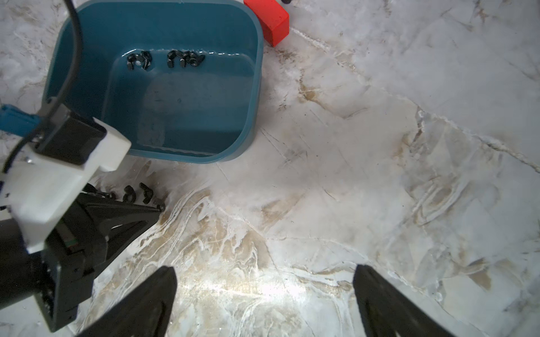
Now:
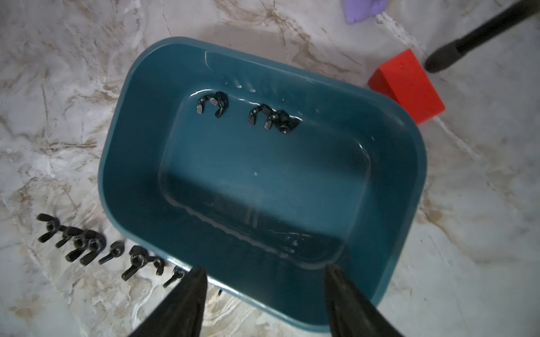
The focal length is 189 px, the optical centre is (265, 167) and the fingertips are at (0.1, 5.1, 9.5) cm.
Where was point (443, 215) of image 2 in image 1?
[315, 92]
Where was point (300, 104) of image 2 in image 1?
[198, 38]
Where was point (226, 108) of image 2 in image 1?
[150, 61]
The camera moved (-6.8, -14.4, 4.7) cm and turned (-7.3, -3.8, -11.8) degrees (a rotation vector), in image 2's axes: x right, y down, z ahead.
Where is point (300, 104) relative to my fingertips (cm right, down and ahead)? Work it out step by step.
In image 1: (198, 38)
Lens distortion: small, but non-square pixels can throw off triangulation
Depth by eye ≈ 18.2 cm
Right of the camera ≈ 3.3 cm
Down from the camera ≈ -5.6 cm
From the fingertips = (right, down, depth) - fingertips = (3.3, -5.6, 18.2) - (0.1, 5.1, 9.5) = (3.2, -10.7, 8.7) cm
Between the fingers? no
